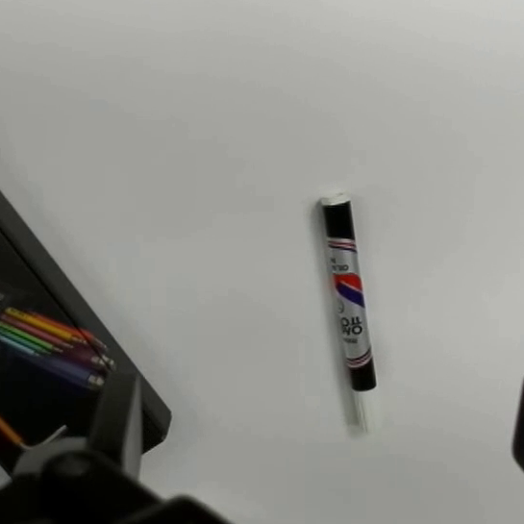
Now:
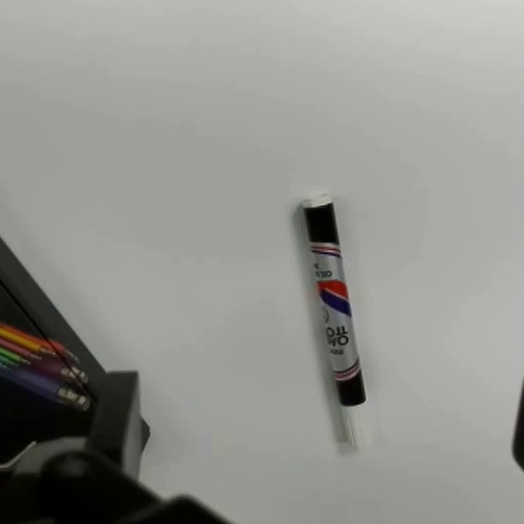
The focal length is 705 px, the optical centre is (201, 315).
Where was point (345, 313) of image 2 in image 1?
[359, 305]
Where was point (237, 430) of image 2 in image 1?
[253, 413]
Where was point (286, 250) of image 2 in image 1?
[303, 245]
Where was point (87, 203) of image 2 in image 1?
[116, 198]
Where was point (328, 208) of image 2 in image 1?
[345, 206]
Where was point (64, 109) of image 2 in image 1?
[95, 108]
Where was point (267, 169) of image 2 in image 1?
[288, 168]
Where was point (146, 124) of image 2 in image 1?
[174, 124]
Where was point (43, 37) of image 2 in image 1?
[76, 39]
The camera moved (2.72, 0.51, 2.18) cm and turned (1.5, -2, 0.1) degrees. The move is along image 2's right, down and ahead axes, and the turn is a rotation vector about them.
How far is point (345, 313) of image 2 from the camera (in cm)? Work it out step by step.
In image 1: (359, 305)
Lens distortion: small
Corrected for the turn = (359, 305) rotated by (-1.5, 2, -0.1) degrees = (385, 323)
Parallax in x = 385 − 345 = 40 px
Pixels from centre = 385 − 201 = 184 px
Depth = (focal length × move right − pixels from centre × move ahead) / parallax = (705 × 2.72 − 184 × 2.18) / 40 = (1917.6 − 401.12) / 40 = 1516.48 / 40 = 37.9 cm
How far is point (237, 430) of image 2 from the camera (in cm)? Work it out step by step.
In image 1: (253, 413)
Lens distortion: small
Corrected for the turn = (253, 413) rotated by (-1.5, 2, -0.1) degrees = (278, 432)
Parallax in x = 278 − 237 = 41 px
Pixels from centre = 278 − 201 = 77 px
Depth = (focal length × move right − pixels from centre × move ahead) / parallax = (705 × 2.72 − 77 × 2.18) / 41 = (1917.6 − 167.86) / 41 = 1749.74 / 41 = 42.7 cm
